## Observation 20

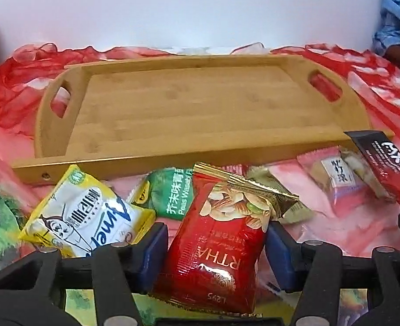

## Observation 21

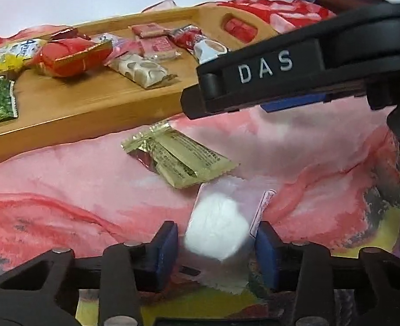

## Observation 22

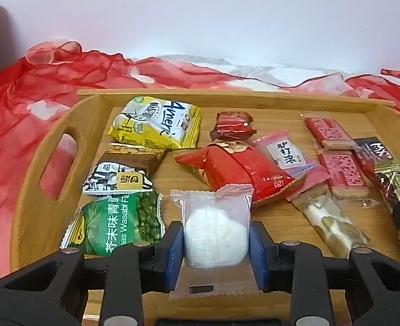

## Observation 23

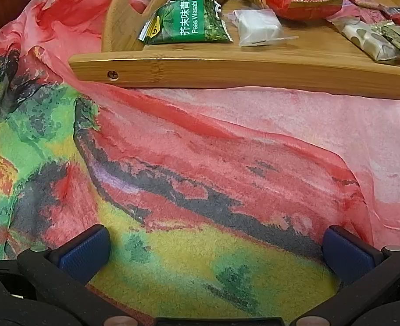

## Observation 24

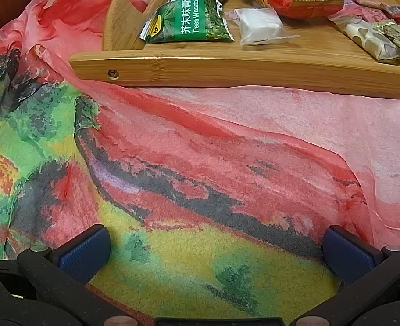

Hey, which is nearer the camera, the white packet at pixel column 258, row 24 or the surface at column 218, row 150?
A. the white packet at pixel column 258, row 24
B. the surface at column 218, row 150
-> B. the surface at column 218, row 150
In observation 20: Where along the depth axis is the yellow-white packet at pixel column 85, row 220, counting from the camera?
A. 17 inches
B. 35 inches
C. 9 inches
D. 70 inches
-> C. 9 inches
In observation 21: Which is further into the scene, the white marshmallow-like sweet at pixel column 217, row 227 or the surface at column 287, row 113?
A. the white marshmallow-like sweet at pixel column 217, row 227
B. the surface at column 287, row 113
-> B. the surface at column 287, row 113
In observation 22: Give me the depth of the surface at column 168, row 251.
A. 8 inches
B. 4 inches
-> B. 4 inches
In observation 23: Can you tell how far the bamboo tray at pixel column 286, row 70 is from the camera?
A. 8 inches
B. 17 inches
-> A. 8 inches
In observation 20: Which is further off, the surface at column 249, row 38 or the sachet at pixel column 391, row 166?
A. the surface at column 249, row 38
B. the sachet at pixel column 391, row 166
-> A. the surface at column 249, row 38
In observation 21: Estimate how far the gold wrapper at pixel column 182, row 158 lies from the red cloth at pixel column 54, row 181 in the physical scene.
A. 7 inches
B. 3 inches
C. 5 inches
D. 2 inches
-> B. 3 inches
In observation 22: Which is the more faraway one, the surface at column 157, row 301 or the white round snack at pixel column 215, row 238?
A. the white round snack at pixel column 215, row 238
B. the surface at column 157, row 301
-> B. the surface at column 157, row 301
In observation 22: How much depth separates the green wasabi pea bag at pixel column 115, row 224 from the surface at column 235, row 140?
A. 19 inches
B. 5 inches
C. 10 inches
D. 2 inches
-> D. 2 inches
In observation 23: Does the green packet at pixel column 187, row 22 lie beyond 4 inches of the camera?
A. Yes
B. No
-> A. Yes
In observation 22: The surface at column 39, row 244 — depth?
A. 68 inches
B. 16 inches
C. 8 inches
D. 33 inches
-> C. 8 inches
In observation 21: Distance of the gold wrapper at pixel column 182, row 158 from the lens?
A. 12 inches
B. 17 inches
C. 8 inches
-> C. 8 inches
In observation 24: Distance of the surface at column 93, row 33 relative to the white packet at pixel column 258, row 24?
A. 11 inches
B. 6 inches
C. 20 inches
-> B. 6 inches
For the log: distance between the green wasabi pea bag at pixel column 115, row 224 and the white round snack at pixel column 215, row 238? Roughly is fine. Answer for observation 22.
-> 4 inches
